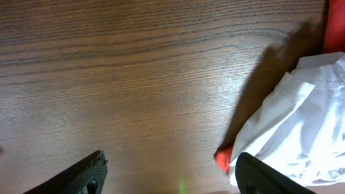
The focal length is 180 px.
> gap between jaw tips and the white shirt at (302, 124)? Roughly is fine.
Around 15 centimetres
